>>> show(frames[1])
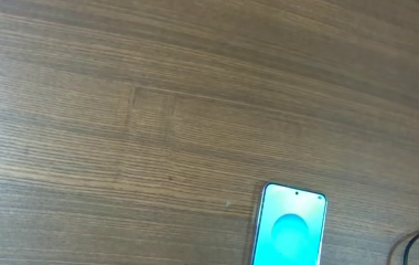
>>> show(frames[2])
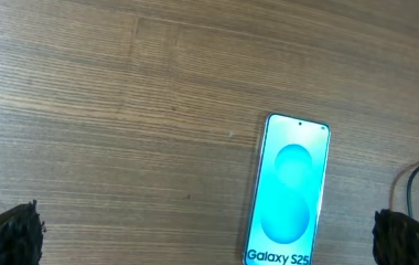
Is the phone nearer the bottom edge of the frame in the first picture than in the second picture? Yes.
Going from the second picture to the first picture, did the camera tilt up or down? Up.
